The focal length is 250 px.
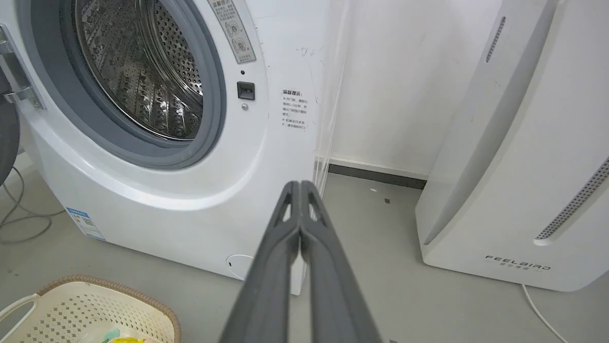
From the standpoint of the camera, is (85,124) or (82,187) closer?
(85,124)

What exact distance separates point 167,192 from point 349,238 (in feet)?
1.658

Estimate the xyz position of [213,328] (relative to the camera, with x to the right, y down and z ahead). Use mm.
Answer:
(-199, 341, 531)

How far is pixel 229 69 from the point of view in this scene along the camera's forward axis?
12.27 inches

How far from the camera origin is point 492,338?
55.0cm

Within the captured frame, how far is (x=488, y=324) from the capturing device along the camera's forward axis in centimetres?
57.5

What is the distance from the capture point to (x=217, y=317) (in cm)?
54.8

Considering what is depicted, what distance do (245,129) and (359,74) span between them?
0.518 meters

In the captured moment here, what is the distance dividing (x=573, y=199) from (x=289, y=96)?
1.852 feet

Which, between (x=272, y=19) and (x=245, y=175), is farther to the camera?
(x=245, y=175)

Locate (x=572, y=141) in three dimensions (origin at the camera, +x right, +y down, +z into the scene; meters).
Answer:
(0.434, -0.048, 0.403)

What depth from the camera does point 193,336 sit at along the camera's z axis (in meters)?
0.513

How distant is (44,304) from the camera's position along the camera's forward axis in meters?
0.415

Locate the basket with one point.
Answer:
[71,315]

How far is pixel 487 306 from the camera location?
23.97 inches

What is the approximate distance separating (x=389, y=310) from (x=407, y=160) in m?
0.491

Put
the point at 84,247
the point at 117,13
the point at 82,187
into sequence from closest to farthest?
the point at 82,187
the point at 117,13
the point at 84,247

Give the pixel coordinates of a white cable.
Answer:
(547, 320)

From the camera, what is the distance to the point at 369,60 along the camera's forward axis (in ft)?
2.389
